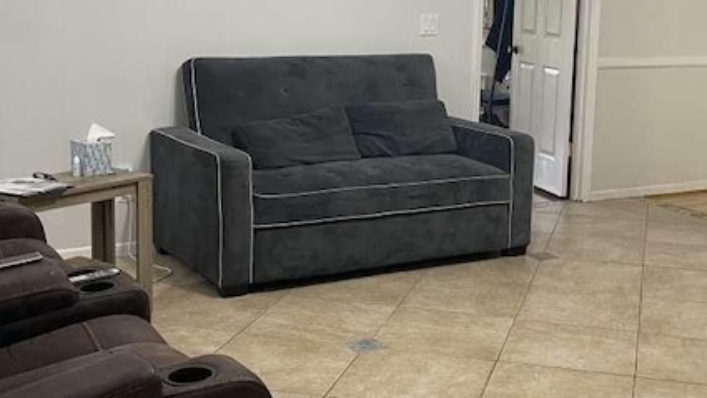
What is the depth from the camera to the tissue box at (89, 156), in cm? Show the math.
Edges: (70, 158), (113, 158)
True size parallel to the image plane ≈ 17.8 cm
Apparent size = 113 − 70 = 43 px
Focal length ≈ 1020 px
Distance from the camera = focal length × true size / apparent size = 1020 × 17.8 / 43 = 422.2 cm
